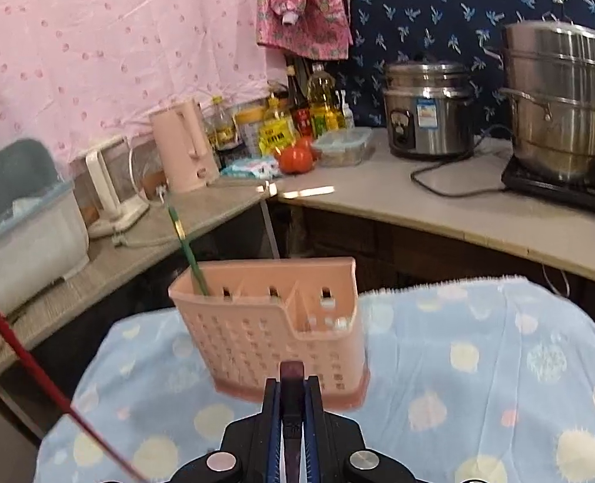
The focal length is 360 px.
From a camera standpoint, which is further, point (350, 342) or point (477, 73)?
point (477, 73)

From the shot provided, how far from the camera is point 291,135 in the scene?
3.515ft

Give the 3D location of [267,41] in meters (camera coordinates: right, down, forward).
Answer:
(-0.095, -0.661, 1.064)

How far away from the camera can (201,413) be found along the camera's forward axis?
0.381m

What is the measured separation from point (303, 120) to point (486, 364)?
100.8 cm

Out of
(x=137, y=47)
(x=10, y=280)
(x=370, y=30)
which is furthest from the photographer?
(x=370, y=30)

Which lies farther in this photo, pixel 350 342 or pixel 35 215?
pixel 35 215

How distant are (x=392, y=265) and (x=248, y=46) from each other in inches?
35.70

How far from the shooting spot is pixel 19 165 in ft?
2.124

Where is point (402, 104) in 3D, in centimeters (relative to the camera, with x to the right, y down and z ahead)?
(26.2, -35.5, 86.0)

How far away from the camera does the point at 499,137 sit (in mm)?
1021

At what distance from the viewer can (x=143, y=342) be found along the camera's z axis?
50.4 centimetres

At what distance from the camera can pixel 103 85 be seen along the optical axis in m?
0.836

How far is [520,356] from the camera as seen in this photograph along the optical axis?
337 mm

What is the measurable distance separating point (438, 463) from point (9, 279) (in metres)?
0.756

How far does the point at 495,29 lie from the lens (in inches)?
31.65

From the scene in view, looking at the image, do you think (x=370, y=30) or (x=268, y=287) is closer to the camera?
(x=268, y=287)

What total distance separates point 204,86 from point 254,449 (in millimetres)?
1195

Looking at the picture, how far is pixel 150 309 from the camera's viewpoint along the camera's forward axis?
3.026 ft

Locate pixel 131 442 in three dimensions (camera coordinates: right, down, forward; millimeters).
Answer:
(-200, 232, 353)

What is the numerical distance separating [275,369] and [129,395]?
0.739 ft

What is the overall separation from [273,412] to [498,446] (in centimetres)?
29.4

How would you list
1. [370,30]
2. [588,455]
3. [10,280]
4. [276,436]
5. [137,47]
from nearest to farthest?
[276,436]
[588,455]
[10,280]
[137,47]
[370,30]
